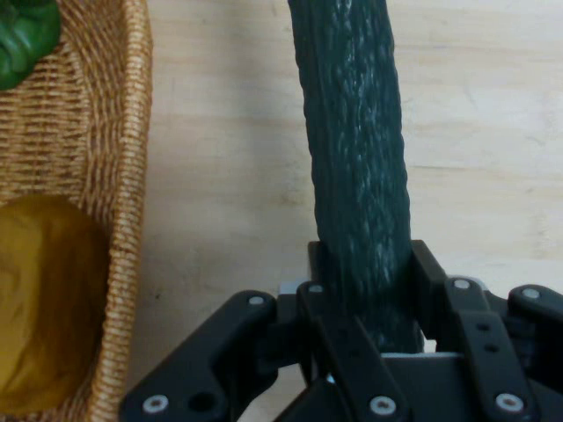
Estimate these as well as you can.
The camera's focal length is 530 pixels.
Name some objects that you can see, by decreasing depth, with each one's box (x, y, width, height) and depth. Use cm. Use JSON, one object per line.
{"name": "brown wicker basket", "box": [0, 0, 152, 421], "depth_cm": 28.2}
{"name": "green bell pepper", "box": [0, 0, 61, 91], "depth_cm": 26.2}
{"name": "yellow potato", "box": [0, 195, 109, 220], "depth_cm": 22.3}

